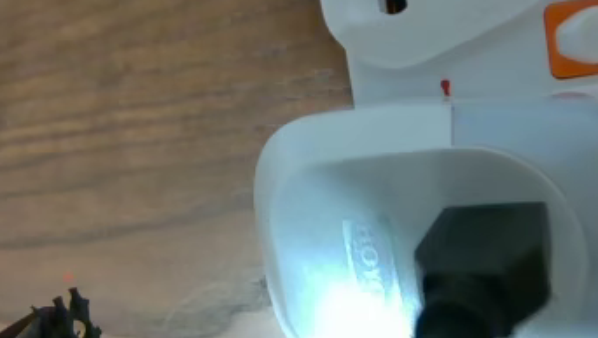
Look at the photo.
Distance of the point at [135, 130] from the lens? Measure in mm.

About 180 millimeters.

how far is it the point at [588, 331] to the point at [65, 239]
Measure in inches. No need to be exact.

About 7 inches.

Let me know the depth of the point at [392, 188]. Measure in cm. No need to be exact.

About 9 centimeters.

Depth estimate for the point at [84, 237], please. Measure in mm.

About 195 millimeters.

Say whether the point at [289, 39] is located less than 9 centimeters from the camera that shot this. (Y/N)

N.

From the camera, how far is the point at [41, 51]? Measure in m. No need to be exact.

About 0.19 meters.

